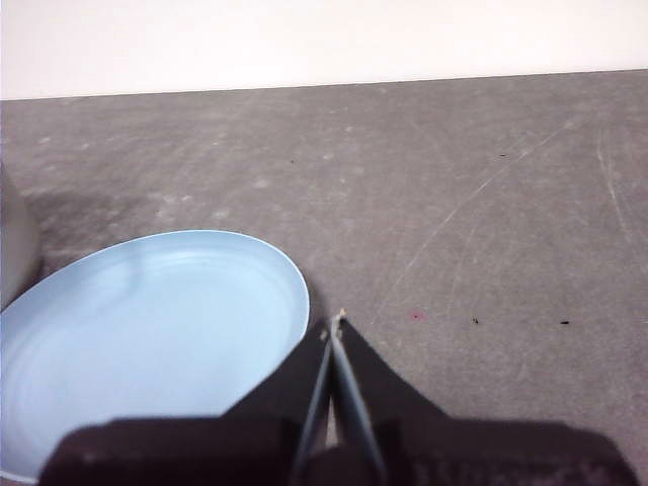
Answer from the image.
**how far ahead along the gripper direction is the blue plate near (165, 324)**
It's 15.1 cm.

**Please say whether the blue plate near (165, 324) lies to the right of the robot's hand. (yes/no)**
no

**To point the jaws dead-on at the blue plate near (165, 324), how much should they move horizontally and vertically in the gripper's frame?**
The gripper should go 11.1 cm to the left and 9.1 cm down.

